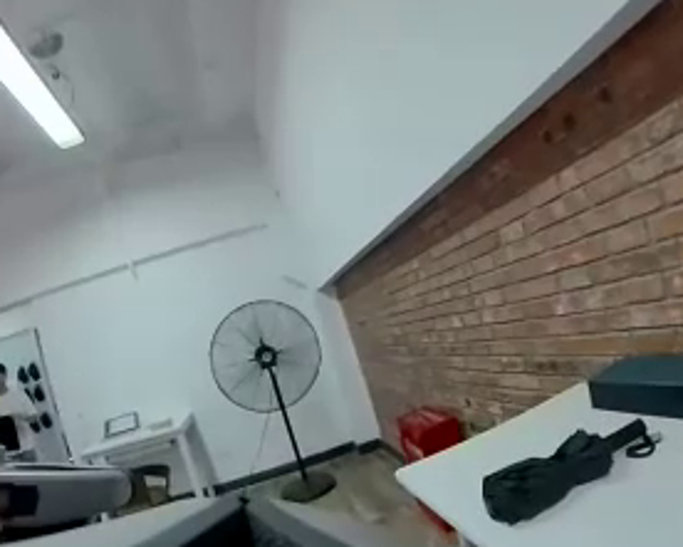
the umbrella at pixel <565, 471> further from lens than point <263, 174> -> No.
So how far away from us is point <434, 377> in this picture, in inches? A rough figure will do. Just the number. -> 74
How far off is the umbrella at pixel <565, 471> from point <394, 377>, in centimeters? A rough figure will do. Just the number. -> 194
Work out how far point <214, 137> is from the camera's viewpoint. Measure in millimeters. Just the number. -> 3306
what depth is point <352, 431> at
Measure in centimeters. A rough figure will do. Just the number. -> 302
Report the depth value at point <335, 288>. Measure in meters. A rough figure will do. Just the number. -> 3.19
